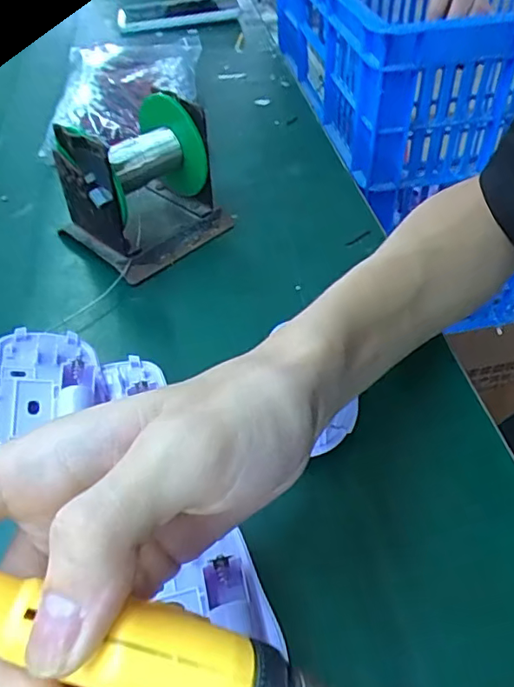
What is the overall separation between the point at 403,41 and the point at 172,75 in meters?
0.20

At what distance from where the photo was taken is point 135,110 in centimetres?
44.7

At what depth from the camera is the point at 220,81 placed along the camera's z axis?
1.841 ft

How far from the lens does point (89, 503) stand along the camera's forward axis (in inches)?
4.75

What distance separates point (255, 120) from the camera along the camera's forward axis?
517mm

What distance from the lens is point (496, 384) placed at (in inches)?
38.38

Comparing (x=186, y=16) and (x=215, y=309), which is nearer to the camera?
(x=215, y=309)

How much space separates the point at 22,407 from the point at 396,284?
188 mm

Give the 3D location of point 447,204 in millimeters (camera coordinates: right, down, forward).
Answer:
(113, -82, 325)

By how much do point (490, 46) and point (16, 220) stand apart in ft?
1.41

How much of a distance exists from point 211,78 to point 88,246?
28.0 centimetres

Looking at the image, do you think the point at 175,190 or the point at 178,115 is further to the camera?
the point at 175,190

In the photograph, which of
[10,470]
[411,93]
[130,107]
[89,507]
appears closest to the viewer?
[89,507]

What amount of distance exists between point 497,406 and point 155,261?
2.728 ft

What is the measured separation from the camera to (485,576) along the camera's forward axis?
0.24 metres

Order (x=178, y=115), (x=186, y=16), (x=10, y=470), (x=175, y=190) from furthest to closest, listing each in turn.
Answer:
(x=186, y=16), (x=175, y=190), (x=178, y=115), (x=10, y=470)

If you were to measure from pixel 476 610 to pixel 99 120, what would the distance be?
1.360ft

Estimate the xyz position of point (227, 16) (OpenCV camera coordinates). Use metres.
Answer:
(-0.037, -0.399, 0.670)

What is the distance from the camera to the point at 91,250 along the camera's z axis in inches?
14.59

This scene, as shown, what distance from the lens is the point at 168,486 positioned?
0.422 feet

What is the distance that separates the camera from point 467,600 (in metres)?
0.23

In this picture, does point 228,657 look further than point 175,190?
No

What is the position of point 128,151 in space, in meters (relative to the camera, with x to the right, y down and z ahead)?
(-0.082, -0.122, 0.349)
